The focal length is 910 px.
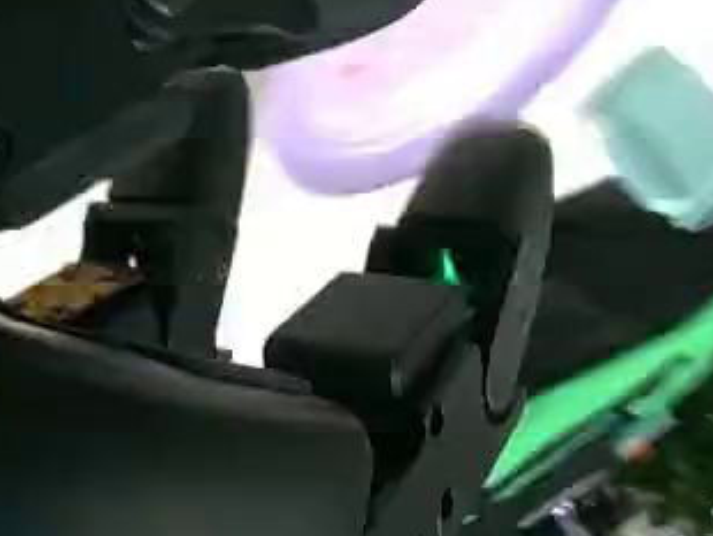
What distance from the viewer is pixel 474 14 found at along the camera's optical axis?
1.307ft

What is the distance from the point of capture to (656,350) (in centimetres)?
105.5

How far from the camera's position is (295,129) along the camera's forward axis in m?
0.361

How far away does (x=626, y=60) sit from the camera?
0.550m

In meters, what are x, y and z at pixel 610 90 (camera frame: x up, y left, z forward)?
(0.113, -0.161, 0.561)

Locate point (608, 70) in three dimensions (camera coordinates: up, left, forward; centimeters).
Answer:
(12.3, -15.6, 54.8)

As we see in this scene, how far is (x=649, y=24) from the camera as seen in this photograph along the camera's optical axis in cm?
52.4

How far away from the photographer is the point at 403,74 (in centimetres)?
40.2

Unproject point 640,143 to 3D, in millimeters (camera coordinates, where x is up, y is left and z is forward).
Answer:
(77, -176, 549)

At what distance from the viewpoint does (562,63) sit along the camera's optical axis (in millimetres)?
444

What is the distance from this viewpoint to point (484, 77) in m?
0.435

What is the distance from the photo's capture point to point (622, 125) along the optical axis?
0.555m
